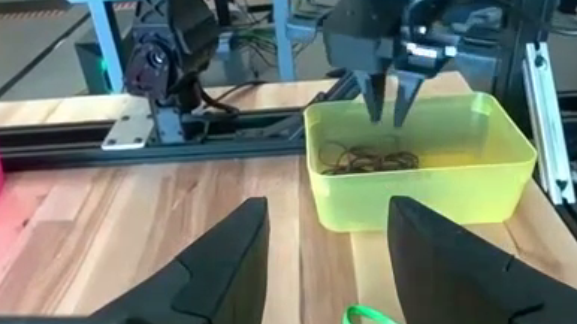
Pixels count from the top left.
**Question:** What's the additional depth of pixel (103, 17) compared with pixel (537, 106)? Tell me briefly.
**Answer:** 1040mm.

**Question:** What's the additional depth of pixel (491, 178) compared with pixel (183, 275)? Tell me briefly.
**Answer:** 317mm.

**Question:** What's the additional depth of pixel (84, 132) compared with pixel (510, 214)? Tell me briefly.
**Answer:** 164mm.

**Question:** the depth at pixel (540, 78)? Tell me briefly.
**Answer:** Depth: 452mm.

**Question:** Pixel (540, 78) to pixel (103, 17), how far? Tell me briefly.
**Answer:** About 1373mm.

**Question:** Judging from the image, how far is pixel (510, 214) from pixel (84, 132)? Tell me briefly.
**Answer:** I'd say 471mm.

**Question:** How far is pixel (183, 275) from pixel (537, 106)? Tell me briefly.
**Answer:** Estimated: 462mm.

